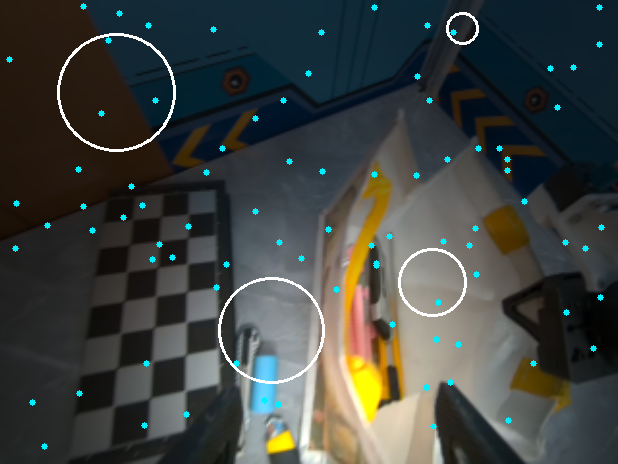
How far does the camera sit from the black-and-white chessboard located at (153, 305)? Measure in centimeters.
38.1 cm
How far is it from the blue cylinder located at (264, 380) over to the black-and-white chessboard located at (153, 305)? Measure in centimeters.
16.1 cm
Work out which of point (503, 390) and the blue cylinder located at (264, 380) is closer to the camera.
Point (503, 390)
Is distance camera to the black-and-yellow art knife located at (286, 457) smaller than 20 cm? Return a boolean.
False
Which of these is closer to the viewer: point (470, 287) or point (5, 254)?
Point (470, 287)
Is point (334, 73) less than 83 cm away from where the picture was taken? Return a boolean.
True
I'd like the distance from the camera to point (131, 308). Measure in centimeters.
37.8 cm
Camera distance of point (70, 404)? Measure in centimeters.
36.5 cm
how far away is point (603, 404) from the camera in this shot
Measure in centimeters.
37.9 cm
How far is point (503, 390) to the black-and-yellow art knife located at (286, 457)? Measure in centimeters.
25.0 cm
